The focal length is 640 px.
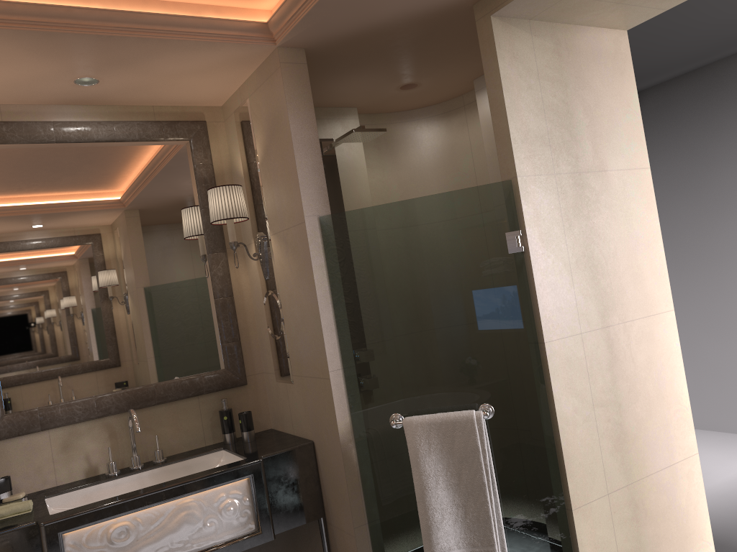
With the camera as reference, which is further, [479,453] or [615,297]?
[615,297]

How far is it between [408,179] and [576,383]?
1806mm

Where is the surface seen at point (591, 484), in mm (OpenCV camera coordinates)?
(852, 797, 2441)

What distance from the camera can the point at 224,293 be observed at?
3095mm

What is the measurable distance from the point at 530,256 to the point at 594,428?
2.38ft

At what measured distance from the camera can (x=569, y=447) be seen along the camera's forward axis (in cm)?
240

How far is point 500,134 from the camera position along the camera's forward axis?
2.45 m

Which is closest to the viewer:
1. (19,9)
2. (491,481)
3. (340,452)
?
(19,9)

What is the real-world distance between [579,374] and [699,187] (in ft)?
9.49

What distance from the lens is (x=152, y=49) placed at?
95.3 inches

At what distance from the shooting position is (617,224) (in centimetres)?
266

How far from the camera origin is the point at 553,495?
15.7ft

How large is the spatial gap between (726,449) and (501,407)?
1734mm

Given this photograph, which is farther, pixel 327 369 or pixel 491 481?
pixel 327 369

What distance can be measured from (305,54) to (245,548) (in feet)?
6.61

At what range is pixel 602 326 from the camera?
256cm

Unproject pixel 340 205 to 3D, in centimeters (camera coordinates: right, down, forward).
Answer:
(-15, -39, 350)

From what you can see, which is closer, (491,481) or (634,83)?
(491,481)

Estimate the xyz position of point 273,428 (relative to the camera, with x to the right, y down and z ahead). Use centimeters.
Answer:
(-48, 76, 318)

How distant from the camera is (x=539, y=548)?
5.03 metres

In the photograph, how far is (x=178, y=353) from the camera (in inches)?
117

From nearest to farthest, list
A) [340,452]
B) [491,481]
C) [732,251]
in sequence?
[491,481]
[340,452]
[732,251]

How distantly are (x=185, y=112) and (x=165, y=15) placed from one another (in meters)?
0.84
